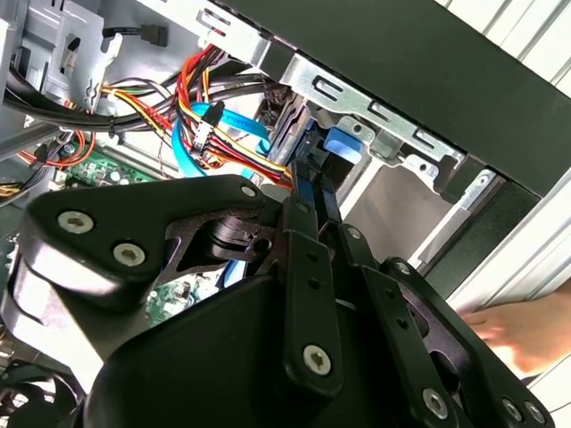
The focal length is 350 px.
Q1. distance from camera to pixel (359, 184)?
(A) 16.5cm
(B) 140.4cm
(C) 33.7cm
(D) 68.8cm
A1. (A)

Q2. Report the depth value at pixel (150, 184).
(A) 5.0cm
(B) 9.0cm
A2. (B)

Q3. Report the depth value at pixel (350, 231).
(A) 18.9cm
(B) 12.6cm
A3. (B)

